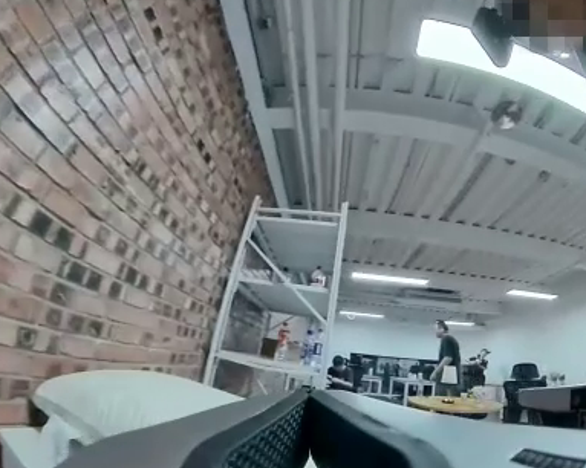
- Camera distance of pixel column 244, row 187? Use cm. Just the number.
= 145.2
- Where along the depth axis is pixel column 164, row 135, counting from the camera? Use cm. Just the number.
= 75.5
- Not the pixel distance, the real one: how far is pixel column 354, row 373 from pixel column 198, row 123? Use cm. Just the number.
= 424.3
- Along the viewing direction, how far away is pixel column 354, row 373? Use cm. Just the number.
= 356.1
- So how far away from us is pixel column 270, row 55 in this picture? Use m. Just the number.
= 1.612
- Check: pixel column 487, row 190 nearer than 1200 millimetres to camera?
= nope
